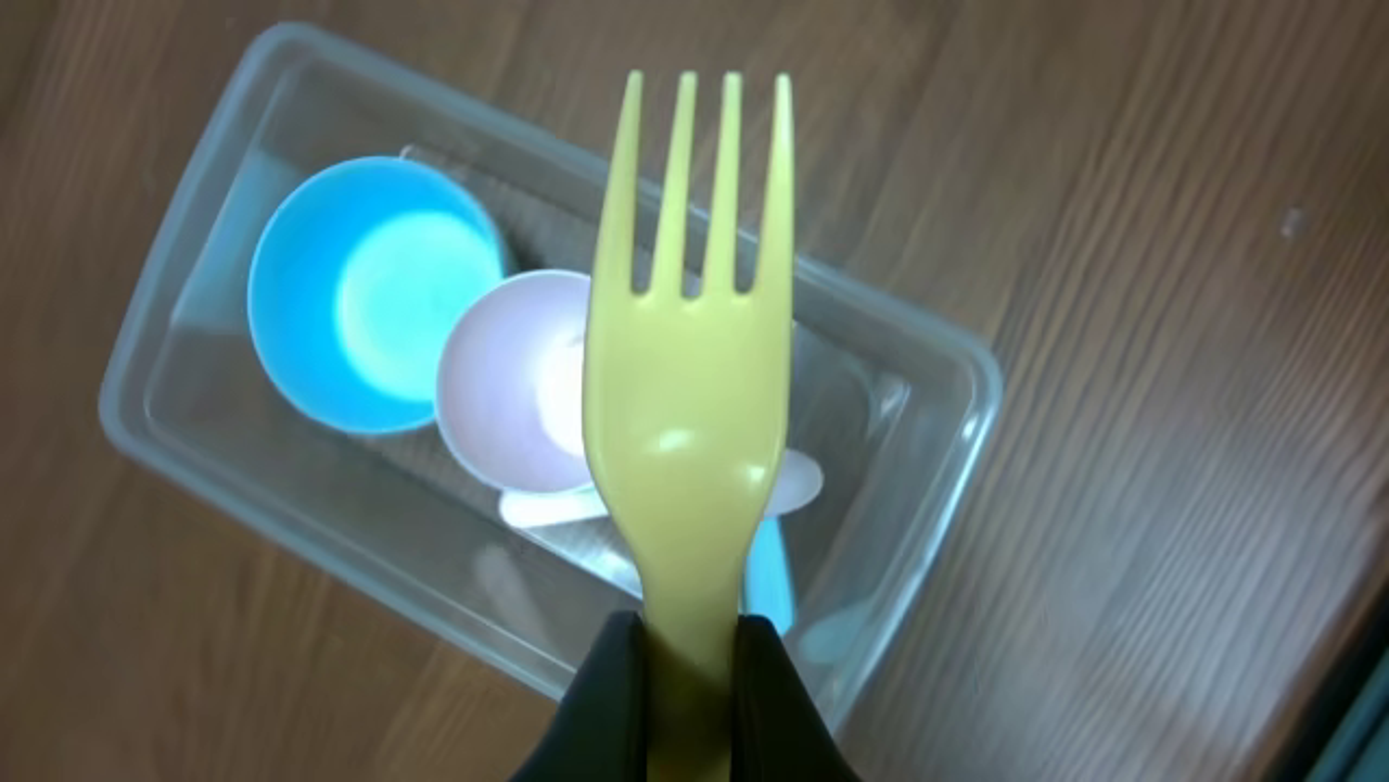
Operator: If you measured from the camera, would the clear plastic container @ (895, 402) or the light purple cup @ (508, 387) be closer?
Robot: light purple cup
